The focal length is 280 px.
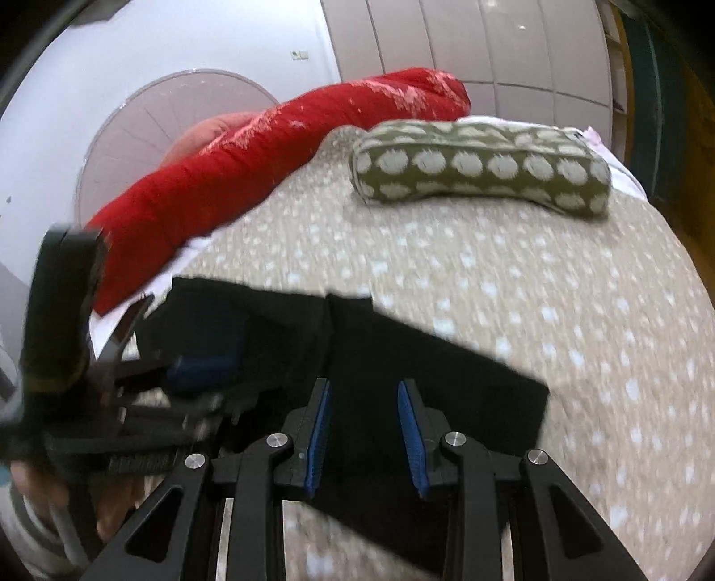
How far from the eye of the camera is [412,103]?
26.62 inches

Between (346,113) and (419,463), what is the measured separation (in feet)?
2.368

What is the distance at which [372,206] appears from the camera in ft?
1.330

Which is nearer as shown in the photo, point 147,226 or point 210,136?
point 147,226

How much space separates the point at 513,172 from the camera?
0.285m

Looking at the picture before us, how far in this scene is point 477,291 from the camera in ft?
0.760

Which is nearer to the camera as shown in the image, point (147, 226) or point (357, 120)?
point (147, 226)

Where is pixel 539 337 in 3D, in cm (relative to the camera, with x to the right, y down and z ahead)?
(14.1, 1.6, 18.3)

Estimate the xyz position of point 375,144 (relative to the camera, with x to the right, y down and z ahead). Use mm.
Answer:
(23, -244, 335)

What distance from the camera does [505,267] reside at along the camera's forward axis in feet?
0.813

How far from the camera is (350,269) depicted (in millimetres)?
295

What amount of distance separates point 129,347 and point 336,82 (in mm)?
2500

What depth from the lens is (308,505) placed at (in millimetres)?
138

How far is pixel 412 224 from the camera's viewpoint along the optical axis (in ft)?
1.109

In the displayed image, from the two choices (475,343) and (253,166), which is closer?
(475,343)

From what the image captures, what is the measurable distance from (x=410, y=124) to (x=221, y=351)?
449 mm

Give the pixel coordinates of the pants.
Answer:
[447, 380]

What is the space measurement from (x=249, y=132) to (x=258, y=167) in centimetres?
10.7
